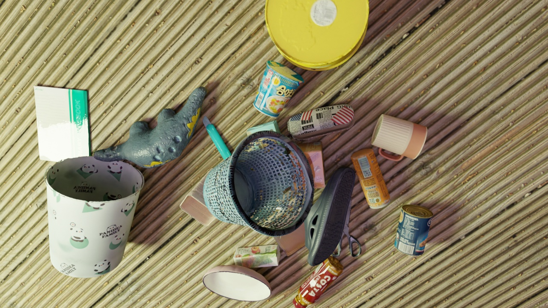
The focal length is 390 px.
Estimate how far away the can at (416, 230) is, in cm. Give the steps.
Opposite edges: (419, 205), (406, 254)
True span across the line of sight ≈ 12.8 cm
Span in the image = √((419 − 406)² + (254 − 205)²) = 51 px
Depth = focal length × true span ÷ span in the image = 390 × 12.8 ÷ 51 = 97.9 cm
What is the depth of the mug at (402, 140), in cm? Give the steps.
Opposite edges: (372, 132), (422, 147)
True span across the line of sight ≈ 12.6 cm
Span in the image = √((422 − 372)² + (147 − 132)²) = 52 px
Depth = focal length × true span ÷ span in the image = 390 × 12.6 ÷ 52 = 94.5 cm
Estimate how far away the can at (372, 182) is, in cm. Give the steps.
Opposite edges: (360, 149), (381, 207)
True span across the line of sight ≈ 15.5 cm
Span in the image = √((381 − 360)² + (207 − 149)²) = 62 px
Depth = focal length × true span ÷ span in the image = 390 × 15.5 ÷ 62 = 97.5 cm
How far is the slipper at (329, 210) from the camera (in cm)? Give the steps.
Opposite edges: (339, 167), (313, 265)
True span across the line of sight ≈ 26.2 cm
Span in the image = √((339 − 313)² + (265 − 167)²) = 101 px
Depth = focal length × true span ÷ span in the image = 390 × 26.2 ÷ 101 = 101.2 cm
